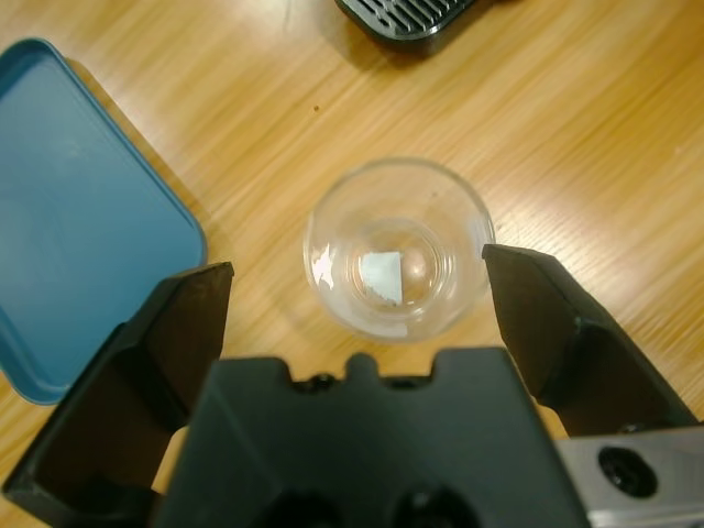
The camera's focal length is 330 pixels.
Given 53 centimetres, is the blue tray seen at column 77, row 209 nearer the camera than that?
yes
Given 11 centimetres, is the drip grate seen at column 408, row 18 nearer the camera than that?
no
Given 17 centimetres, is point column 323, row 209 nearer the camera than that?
yes
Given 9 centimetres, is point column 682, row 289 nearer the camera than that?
no
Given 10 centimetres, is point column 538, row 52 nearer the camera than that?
no
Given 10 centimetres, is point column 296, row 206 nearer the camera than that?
no
